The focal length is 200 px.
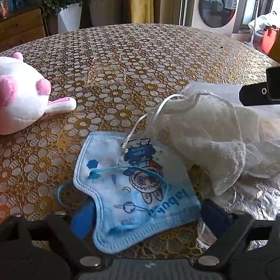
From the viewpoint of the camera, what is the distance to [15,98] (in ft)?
0.54

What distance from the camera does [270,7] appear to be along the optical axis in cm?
171.0

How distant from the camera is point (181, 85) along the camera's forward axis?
0.924 feet

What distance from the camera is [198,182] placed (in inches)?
6.80

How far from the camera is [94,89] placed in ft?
0.90

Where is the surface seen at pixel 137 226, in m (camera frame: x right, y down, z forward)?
(-0.003, 0.065, 0.141)

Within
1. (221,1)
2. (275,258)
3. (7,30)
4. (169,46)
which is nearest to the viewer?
(275,258)

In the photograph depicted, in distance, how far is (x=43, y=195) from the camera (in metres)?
0.17

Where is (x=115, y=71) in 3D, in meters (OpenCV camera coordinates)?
(-0.040, -0.109, 0.308)

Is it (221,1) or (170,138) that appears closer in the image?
(170,138)

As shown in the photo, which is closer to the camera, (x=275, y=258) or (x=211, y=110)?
(x=275, y=258)

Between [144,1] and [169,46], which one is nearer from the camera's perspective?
[169,46]

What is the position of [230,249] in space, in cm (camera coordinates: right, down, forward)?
(3.3, 4.0, 6.0)

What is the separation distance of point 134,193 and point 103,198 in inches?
1.04

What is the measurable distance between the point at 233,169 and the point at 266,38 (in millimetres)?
2330

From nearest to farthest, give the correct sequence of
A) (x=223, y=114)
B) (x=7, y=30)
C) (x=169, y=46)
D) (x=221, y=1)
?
(x=223, y=114) < (x=169, y=46) < (x=7, y=30) < (x=221, y=1)

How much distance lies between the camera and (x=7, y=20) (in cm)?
101.8

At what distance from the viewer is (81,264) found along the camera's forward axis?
0.05 m

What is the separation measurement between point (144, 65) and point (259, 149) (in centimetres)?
23.2

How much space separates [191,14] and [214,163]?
1.63 m

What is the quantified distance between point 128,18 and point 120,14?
0.13 m

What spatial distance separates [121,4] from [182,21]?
494 mm

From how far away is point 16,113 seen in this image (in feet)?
0.57
